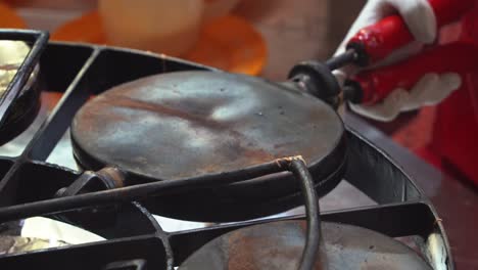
Question: Need the round cast iron griddle seen at (210, 135)'s length.
Answer: 19.0 cm

Question: What's the depth to the round cast iron griddle seen at (210, 135)?
Answer: 73.1 cm

